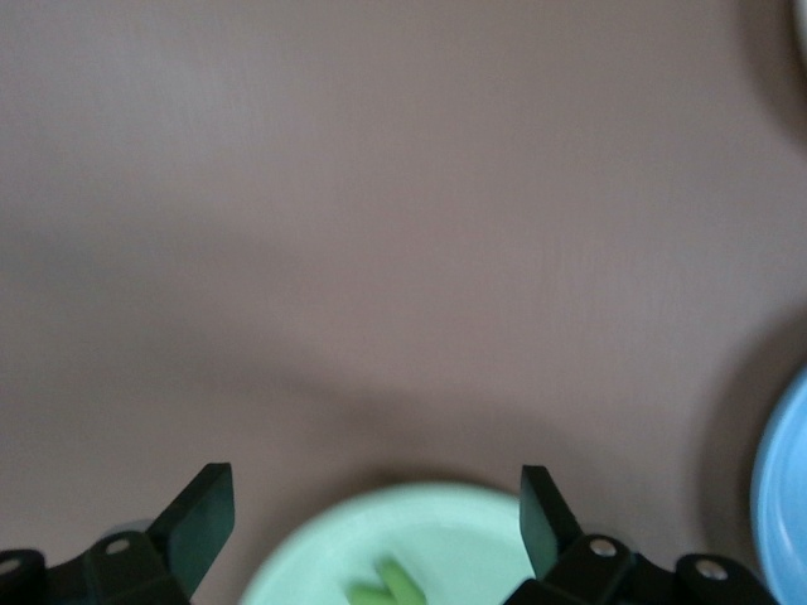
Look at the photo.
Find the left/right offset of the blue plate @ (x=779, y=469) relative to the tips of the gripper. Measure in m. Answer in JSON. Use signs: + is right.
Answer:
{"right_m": 0.19}
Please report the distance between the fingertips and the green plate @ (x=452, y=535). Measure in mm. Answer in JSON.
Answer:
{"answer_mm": 96}
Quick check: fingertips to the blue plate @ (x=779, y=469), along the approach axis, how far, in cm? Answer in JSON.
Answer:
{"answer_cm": 6}
